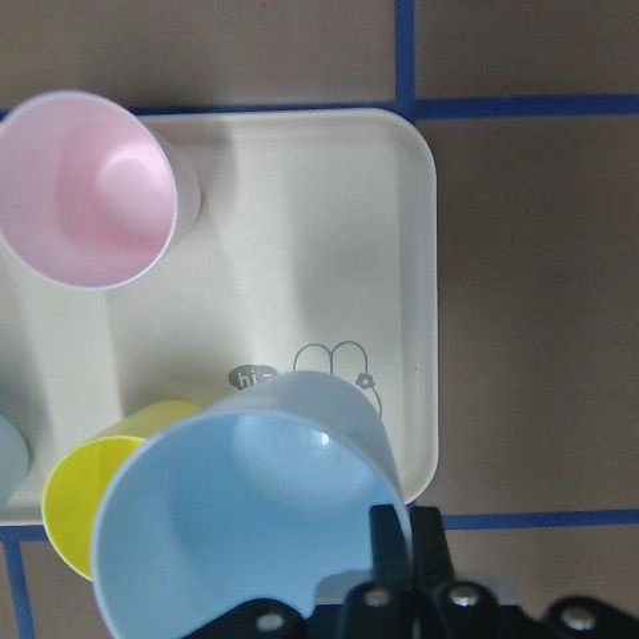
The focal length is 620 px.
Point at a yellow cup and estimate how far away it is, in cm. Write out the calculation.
Location: (76, 482)
Edge pixels: (55, 548), (148, 406)
Span in pixels = sqrt((148 - 55)**2 + (548 - 406)**2) = 170 px
Real span ~ 7.9 cm
Distance from the camera = focal length * real span / span in pixels = 620 * 7.9 / 170 = 28.8 cm
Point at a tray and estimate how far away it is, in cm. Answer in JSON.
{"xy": [304, 269], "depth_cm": 33.9}
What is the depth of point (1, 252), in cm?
33.2
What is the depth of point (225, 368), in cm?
35.0
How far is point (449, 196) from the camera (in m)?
0.333
